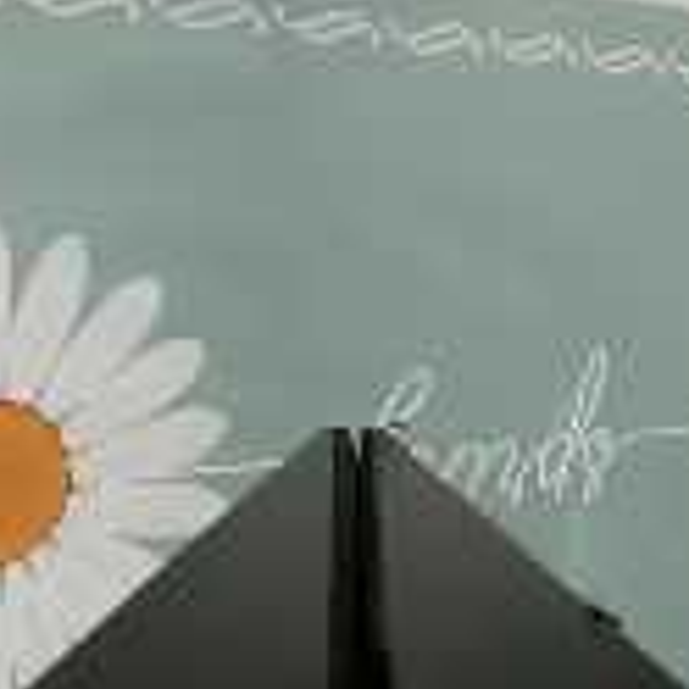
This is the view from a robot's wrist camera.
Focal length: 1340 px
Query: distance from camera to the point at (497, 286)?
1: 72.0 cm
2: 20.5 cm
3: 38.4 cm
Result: 3: 38.4 cm
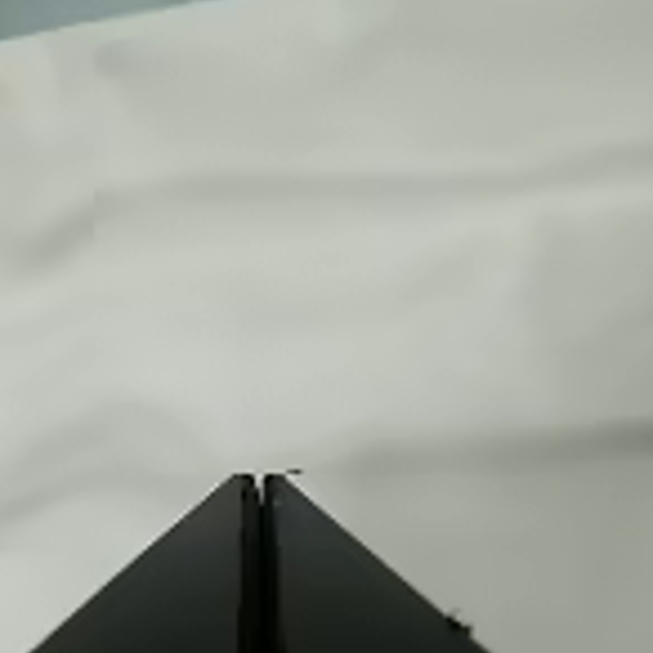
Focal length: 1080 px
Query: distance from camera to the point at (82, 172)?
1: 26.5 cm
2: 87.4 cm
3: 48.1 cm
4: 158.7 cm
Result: 1: 26.5 cm
